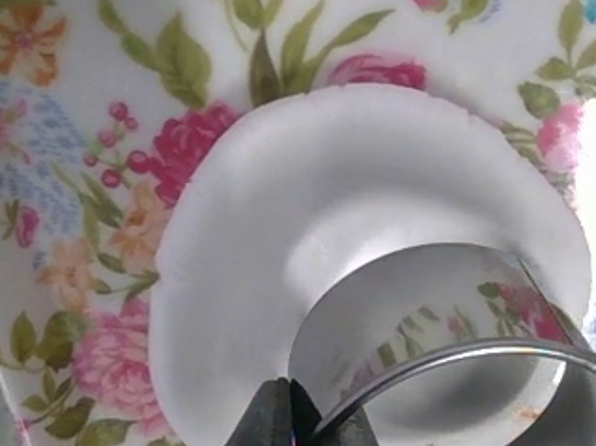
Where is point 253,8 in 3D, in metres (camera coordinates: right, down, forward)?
(-0.008, -0.038, 0.149)

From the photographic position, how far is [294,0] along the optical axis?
0.489 feet

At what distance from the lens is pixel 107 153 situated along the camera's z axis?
0.523 feet

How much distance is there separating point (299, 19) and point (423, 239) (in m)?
0.046

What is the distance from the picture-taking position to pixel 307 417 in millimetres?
122

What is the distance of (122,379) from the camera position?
0.583ft

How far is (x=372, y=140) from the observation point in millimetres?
147

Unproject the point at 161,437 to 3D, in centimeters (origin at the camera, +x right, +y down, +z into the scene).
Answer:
(-3.1, 4.9, 18.3)

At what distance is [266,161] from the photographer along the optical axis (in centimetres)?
14.8

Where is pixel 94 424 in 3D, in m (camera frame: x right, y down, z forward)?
(-0.046, 0.046, 0.181)

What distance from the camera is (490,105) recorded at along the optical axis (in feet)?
0.509

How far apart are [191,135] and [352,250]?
0.124 feet

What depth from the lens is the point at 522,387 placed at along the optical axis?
0.161 metres

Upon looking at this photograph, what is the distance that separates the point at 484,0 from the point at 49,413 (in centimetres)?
12.0

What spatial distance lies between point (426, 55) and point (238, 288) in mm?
56

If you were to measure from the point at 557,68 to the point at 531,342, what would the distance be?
0.196ft

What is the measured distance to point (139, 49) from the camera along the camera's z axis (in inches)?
6.00
